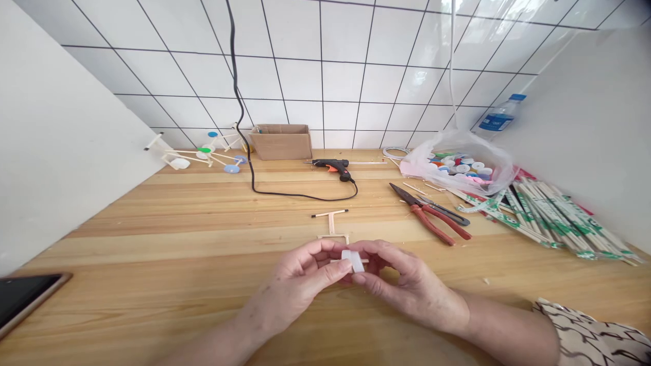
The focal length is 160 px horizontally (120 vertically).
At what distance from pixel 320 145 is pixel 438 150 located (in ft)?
1.298

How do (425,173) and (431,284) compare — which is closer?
(431,284)

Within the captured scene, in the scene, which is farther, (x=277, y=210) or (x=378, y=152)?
(x=378, y=152)

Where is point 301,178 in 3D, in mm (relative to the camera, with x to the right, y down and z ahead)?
(-59, -15, 422)

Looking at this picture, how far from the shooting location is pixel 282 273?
0.544ft

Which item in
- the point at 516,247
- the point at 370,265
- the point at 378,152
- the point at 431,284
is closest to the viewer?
the point at 431,284

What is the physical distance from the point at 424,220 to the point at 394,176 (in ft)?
0.584

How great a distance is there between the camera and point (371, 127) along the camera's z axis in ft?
1.610

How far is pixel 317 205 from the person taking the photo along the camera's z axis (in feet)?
1.116

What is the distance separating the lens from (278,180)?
41.9cm

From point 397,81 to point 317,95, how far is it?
8.11 inches

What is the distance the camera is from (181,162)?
0.451 metres

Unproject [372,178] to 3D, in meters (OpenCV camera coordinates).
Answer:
(0.125, -0.017, 0.415)

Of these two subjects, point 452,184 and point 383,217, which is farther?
point 452,184

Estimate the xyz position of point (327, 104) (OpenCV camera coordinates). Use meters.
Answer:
(0.007, -0.280, 0.438)

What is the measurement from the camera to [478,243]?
0.839 ft

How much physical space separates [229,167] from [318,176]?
0.717 ft

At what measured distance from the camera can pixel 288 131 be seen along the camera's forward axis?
485mm

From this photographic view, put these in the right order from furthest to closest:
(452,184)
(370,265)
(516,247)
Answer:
(452,184) > (516,247) > (370,265)

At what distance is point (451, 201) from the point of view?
1.103ft

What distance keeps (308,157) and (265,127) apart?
0.527ft

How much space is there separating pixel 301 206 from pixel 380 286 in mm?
222

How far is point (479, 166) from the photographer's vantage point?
0.411 meters
